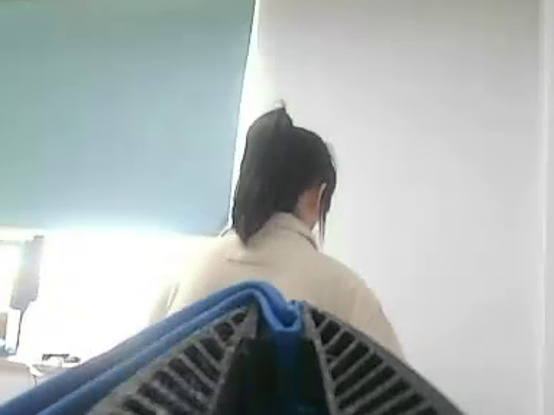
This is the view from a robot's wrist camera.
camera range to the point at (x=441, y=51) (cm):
193
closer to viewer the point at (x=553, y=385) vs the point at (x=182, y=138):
point at (x=553, y=385)
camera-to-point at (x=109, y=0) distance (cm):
260
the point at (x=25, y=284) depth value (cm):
260
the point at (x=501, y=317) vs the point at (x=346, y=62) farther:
point at (x=346, y=62)
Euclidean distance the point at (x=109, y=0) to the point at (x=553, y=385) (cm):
209
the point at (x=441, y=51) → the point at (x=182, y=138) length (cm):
100
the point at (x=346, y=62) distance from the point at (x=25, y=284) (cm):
150
